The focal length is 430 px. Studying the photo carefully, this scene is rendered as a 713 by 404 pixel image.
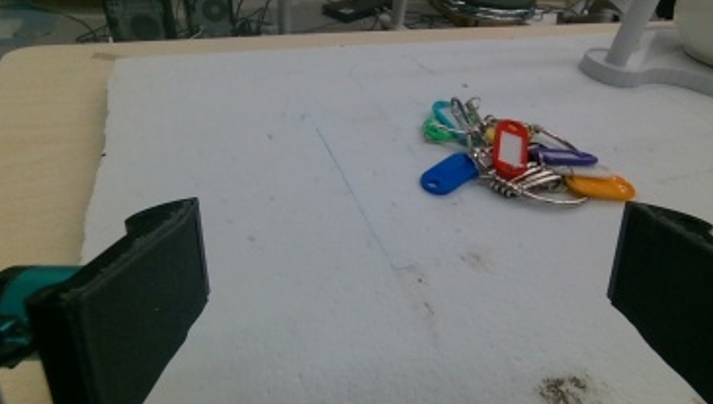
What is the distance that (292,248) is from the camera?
0.213 m

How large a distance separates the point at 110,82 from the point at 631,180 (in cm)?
37.9

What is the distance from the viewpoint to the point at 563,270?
0.714 ft

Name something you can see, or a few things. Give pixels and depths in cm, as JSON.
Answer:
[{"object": "dark stain", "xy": [565, 395], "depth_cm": 16.9}]

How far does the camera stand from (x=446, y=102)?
1.040ft

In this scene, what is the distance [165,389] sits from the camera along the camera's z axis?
0.523 feet

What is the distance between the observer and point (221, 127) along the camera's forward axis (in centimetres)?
28.5

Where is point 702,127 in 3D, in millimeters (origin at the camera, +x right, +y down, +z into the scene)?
(293, -63, 349)

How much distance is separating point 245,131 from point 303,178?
0.205 ft

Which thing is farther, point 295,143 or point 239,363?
point 295,143

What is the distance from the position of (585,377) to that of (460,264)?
0.072 meters

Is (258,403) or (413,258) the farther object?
(413,258)

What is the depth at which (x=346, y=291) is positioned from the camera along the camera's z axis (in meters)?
0.197

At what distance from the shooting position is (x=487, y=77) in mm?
380

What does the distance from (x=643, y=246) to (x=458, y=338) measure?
0.373ft

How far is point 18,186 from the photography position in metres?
0.251

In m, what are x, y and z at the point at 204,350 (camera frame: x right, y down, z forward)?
(-0.061, 0.059, 0.172)

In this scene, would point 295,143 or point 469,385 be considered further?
point 295,143
